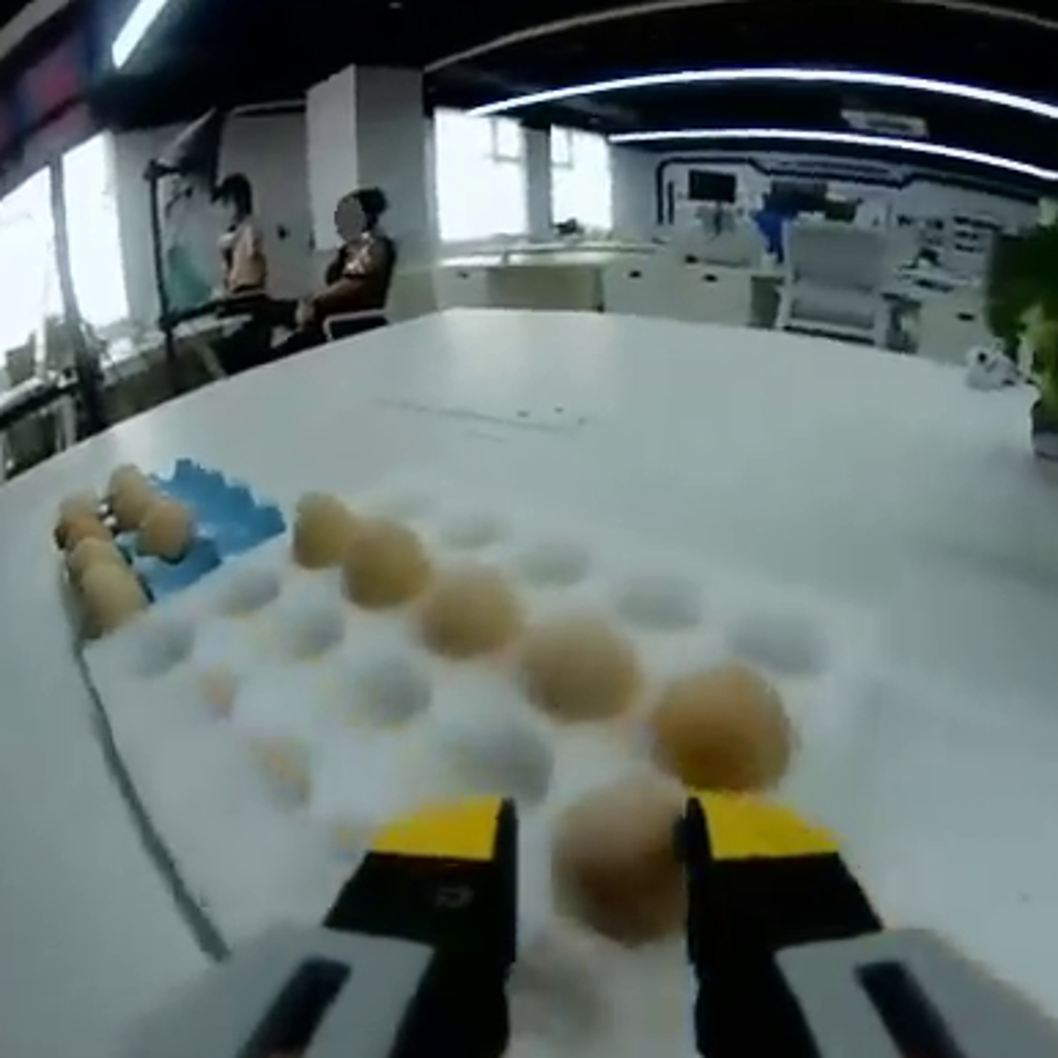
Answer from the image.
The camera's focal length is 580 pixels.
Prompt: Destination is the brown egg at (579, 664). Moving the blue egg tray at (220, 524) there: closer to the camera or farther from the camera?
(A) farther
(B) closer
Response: B

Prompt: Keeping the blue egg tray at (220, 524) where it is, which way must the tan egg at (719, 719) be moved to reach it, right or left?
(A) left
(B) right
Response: A

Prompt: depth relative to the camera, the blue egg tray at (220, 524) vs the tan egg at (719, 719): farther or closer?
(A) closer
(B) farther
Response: B

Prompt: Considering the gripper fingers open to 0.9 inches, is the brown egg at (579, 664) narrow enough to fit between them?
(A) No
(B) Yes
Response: A

